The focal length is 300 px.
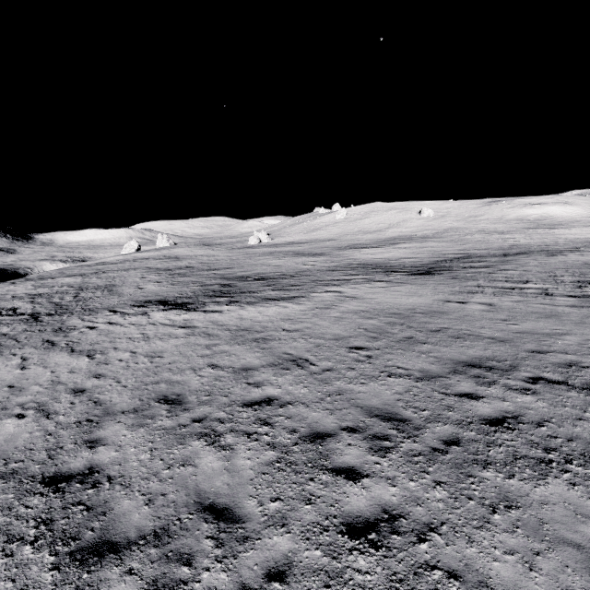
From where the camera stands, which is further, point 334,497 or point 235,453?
point 235,453

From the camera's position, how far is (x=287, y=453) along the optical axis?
6.13 m

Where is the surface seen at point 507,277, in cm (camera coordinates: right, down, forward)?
(1504, -121, 2088)

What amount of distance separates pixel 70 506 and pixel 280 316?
11.2m

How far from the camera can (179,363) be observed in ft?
35.4

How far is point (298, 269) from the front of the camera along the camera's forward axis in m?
32.5

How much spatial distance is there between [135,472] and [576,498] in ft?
25.6

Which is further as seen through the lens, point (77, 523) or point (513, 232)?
point (513, 232)

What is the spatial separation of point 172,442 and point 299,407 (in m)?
3.06

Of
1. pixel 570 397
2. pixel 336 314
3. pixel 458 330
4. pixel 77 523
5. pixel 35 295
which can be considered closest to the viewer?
pixel 77 523

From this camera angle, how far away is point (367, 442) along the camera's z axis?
6277 millimetres

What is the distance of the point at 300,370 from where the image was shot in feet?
31.7

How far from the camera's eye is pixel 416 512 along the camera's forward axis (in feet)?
15.4

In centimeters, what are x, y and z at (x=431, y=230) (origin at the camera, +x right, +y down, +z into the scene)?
(2837, -1328, 6112)

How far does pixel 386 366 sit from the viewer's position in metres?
9.47

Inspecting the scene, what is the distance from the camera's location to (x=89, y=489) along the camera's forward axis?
18.3ft

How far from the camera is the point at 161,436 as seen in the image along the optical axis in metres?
6.91

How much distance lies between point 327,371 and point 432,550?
17.9 feet

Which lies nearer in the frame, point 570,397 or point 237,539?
point 237,539

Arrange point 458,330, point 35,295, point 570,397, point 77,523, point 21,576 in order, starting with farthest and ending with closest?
point 35,295, point 458,330, point 570,397, point 77,523, point 21,576

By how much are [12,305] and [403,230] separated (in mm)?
64591

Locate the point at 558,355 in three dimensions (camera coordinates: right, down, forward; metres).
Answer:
(8.36, 1.92, 9.37)

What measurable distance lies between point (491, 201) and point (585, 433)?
3577 inches
